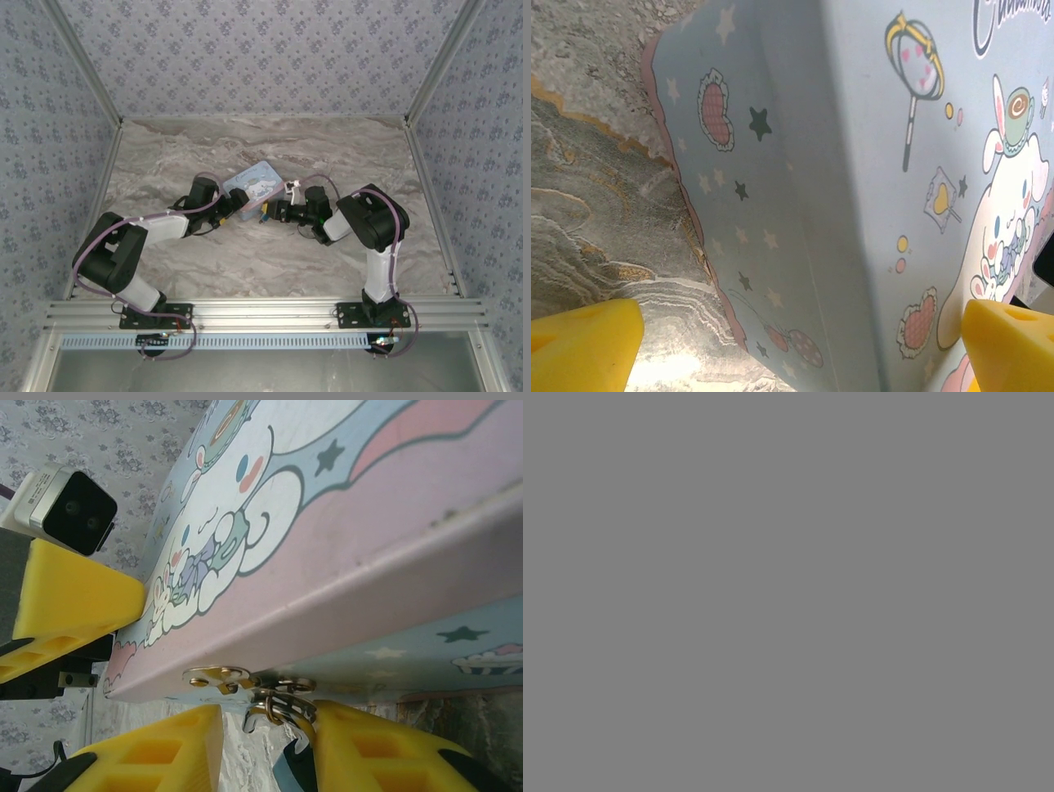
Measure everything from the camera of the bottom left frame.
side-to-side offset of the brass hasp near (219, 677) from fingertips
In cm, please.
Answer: I'd say 1.1 cm to the left.
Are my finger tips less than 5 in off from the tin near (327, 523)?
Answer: Yes
